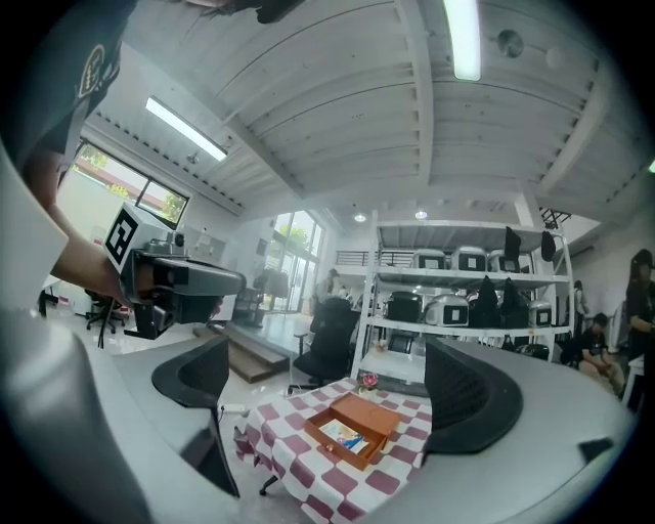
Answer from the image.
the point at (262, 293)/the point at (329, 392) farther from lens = point at (262, 293)
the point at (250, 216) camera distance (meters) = 3.3
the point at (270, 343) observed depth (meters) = 2.3
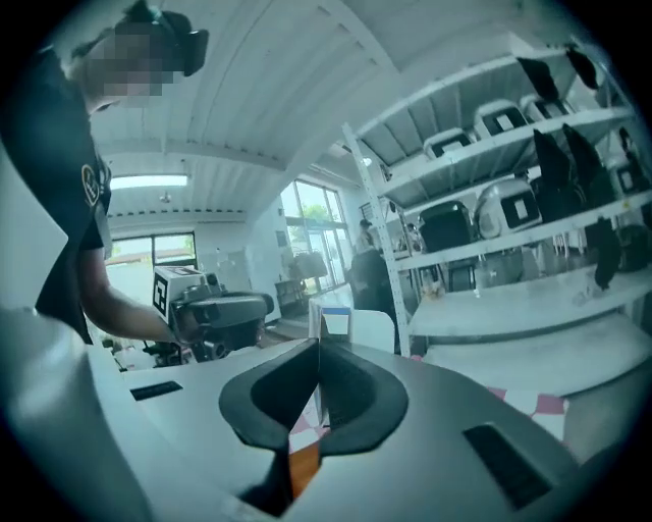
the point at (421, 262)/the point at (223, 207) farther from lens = point at (223, 207)
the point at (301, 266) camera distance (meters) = 4.3
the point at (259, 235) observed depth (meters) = 3.7
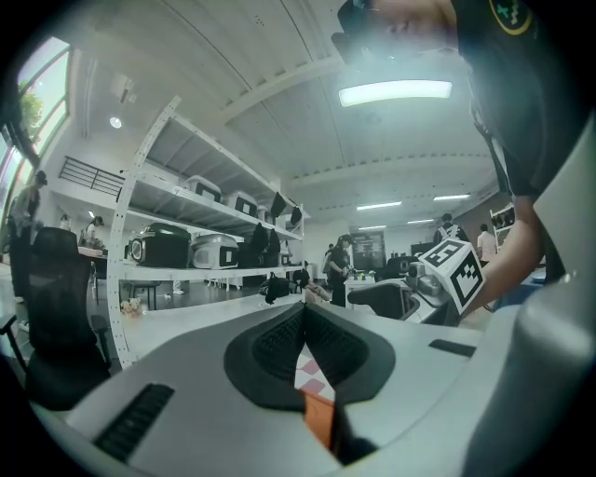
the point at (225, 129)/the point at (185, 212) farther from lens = point at (225, 129)
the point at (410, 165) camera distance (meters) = 2.1
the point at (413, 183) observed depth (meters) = 2.8
